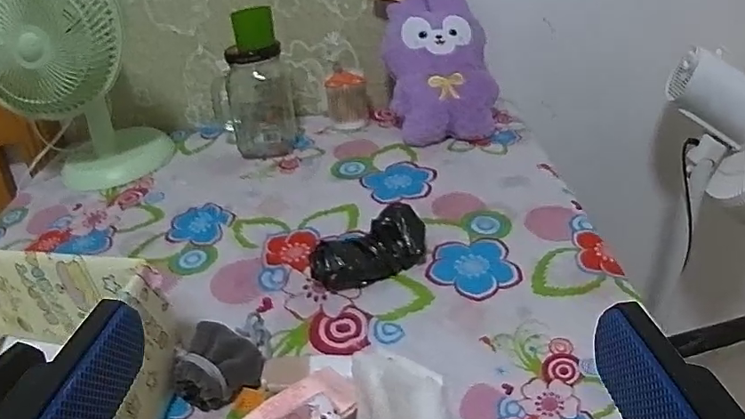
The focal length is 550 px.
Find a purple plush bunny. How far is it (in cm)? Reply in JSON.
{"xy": [434, 44], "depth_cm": 66.9}
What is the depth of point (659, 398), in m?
0.082
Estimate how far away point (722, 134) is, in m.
0.656
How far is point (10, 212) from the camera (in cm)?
60.8
